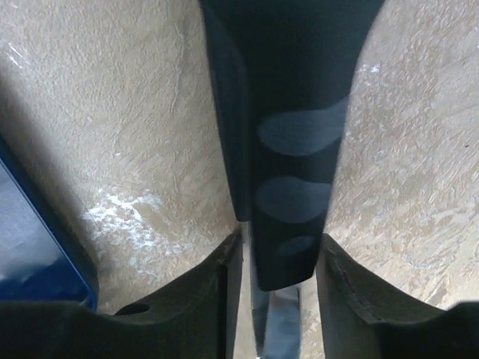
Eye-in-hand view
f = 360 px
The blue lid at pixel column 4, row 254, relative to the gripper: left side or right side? Left.
